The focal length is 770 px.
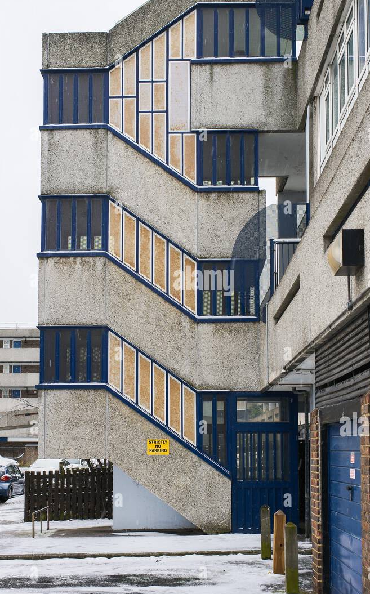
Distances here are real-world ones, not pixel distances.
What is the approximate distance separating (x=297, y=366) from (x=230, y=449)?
16.7 feet

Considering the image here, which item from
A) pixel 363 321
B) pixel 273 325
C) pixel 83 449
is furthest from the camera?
pixel 83 449

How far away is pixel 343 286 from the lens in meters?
7.58

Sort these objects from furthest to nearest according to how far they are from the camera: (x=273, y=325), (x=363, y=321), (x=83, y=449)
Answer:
(x=83, y=449)
(x=273, y=325)
(x=363, y=321)

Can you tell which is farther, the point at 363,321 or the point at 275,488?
the point at 275,488

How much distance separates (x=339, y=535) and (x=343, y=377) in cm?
182

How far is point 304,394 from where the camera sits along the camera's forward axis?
17084mm

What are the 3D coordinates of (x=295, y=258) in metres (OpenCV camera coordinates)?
(1.60, -0.55, 11.04)

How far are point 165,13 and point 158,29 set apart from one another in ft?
1.37

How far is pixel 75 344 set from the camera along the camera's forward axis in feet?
57.5

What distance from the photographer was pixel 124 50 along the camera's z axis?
59.1ft

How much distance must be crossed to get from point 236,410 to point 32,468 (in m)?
24.7

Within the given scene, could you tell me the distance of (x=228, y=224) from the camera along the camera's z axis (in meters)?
17.4

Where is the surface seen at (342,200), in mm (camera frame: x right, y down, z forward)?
(1567, -960, 7649)

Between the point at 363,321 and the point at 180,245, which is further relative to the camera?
the point at 180,245

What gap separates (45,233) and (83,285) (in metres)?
1.53

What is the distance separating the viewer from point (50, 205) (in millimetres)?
17925

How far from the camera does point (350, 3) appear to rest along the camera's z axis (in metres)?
9.06

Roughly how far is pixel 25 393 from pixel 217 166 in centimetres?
5369

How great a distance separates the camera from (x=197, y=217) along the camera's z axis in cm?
1746

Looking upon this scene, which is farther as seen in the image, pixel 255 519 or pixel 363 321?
pixel 255 519

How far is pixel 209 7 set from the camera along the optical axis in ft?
58.5

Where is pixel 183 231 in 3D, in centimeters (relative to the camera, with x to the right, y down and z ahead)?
(-2, -149, 1753)
